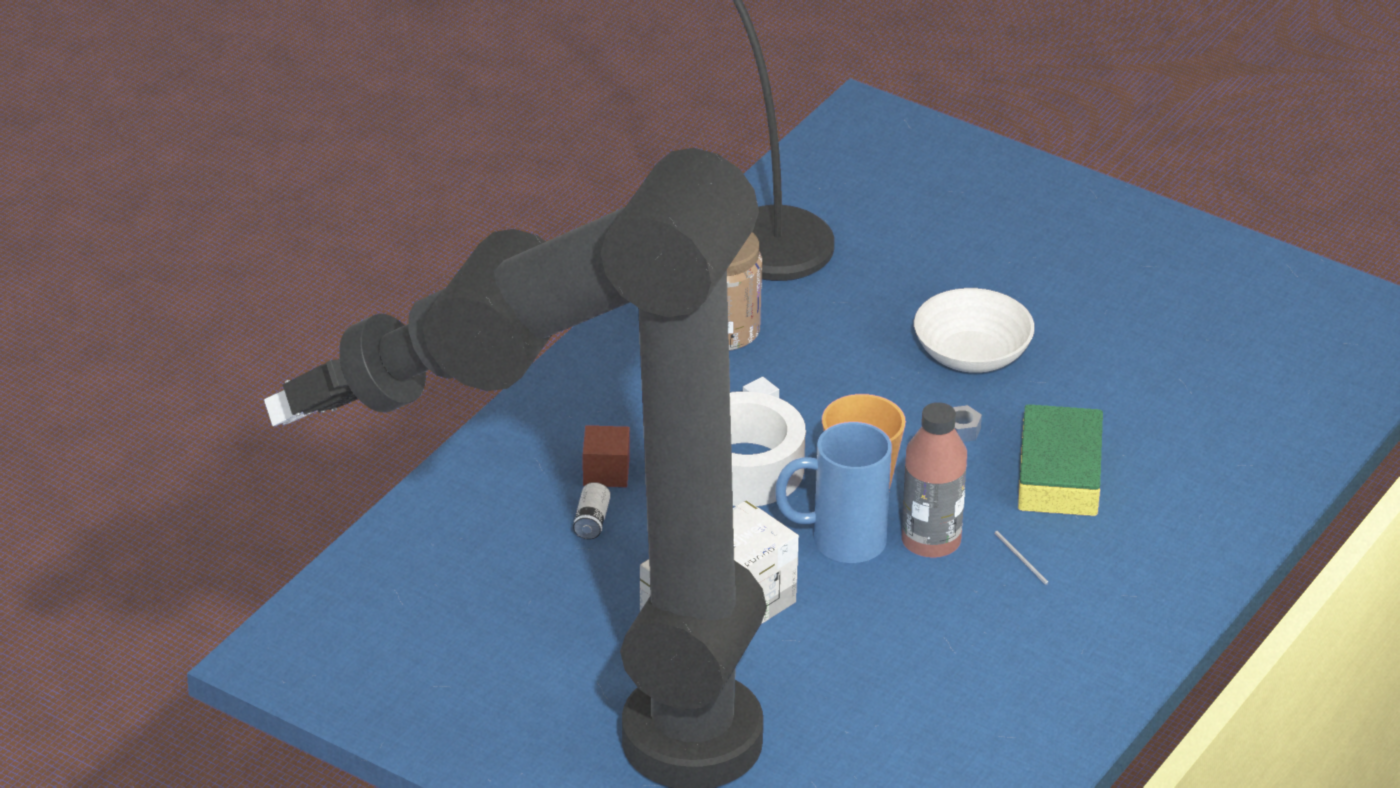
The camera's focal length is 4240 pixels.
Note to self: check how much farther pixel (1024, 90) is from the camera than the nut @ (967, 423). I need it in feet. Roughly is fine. 6
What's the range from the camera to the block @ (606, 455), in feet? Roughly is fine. 13
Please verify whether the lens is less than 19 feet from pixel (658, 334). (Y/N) Y
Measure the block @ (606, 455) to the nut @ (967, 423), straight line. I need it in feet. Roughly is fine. 1
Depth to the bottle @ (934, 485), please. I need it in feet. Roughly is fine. 12
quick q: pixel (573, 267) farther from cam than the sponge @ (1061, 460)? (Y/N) N
